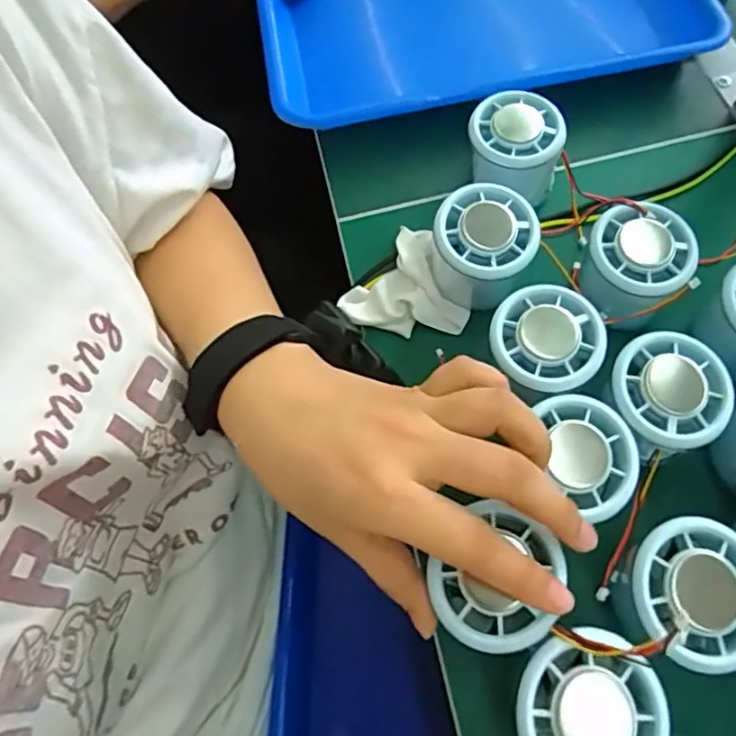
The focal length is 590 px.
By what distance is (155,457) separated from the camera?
311 mm

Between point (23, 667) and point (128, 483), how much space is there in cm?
7.5

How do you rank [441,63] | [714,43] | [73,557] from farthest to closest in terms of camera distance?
[441,63] > [714,43] > [73,557]

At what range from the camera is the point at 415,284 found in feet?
1.17

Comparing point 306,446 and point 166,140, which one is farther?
point 166,140

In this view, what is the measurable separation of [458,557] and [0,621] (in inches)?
6.66

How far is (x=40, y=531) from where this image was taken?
276 mm

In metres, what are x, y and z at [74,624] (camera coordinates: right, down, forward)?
(-0.122, 0.107, 0.304)

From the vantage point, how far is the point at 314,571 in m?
0.42

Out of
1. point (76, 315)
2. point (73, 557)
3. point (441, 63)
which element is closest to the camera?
point (76, 315)

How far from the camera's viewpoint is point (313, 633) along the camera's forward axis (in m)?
0.42

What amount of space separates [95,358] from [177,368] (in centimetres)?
5.0

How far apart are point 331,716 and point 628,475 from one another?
25.5 centimetres

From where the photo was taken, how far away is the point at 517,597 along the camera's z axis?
0.782ft

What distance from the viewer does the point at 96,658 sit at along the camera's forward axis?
0.32 meters

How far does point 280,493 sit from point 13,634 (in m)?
0.10

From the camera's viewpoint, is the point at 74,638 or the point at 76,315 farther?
the point at 74,638

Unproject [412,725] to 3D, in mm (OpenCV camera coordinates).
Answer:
(33, 210, 391)

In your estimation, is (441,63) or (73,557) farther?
(441,63)

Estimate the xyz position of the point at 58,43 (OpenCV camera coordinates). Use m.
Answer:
(-0.133, -0.144, 0.270)

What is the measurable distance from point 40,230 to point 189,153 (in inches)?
4.44

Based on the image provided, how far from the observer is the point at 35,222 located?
0.25 metres

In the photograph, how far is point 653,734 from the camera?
0.759 feet
